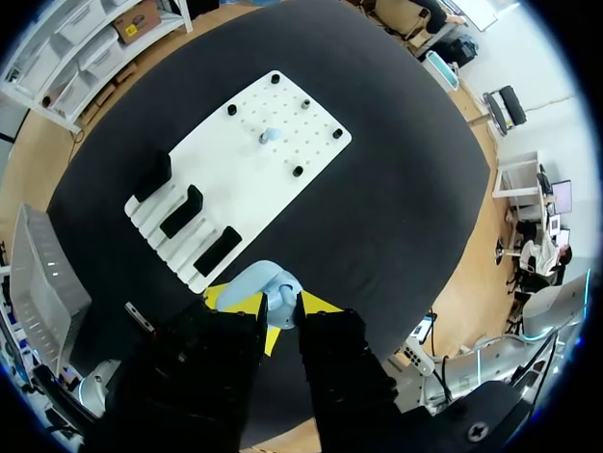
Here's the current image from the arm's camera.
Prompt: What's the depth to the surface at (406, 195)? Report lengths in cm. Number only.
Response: 29.3

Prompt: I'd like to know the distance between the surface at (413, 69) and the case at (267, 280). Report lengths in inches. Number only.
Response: 20.5

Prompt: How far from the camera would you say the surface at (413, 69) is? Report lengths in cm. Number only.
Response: 31.1

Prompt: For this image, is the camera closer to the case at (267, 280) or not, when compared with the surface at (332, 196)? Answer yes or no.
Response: yes

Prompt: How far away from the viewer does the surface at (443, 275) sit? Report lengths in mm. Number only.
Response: 322

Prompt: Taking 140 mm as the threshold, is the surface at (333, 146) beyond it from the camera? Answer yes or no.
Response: yes

